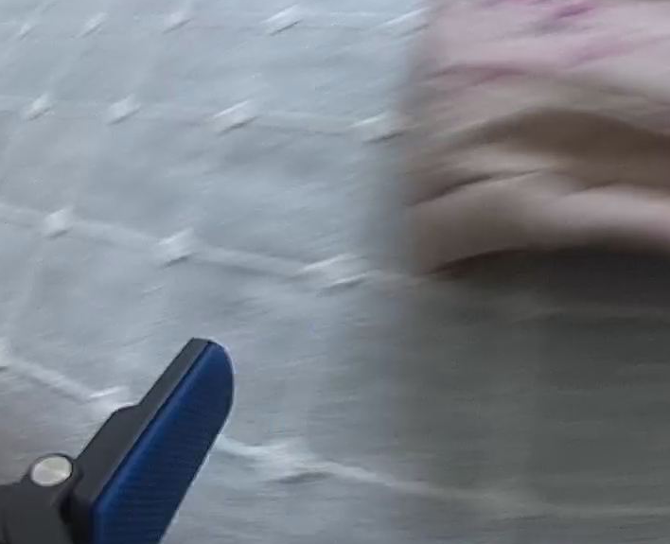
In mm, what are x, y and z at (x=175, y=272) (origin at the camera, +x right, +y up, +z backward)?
(-70, -2, -249)

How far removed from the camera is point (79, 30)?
1.216ft

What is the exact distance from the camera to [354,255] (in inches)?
9.11

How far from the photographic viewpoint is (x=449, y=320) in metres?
0.209

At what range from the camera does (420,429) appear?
0.627 feet

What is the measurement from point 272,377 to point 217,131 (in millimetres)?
133

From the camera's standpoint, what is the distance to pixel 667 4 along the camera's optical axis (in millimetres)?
214

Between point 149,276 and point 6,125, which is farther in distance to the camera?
point 6,125

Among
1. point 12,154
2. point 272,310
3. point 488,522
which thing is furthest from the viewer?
point 12,154

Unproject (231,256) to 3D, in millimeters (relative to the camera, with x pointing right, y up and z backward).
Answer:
(-44, 6, -246)

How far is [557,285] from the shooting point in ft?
0.664

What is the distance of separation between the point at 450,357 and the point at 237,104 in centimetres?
17.1

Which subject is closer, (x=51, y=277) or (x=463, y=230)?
(x=463, y=230)

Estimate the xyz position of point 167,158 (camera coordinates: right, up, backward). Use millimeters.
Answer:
(-87, 54, -284)

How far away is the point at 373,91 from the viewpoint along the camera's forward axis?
0.891 feet

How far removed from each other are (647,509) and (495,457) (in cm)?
5.4

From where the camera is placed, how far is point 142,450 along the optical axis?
0.292ft

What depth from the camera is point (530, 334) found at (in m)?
0.197

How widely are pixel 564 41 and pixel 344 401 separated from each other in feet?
0.553

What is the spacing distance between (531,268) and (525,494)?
3.32 inches

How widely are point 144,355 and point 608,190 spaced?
19.3 centimetres

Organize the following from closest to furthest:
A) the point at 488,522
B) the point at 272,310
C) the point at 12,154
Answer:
1. the point at 488,522
2. the point at 272,310
3. the point at 12,154

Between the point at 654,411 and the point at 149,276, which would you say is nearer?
the point at 654,411
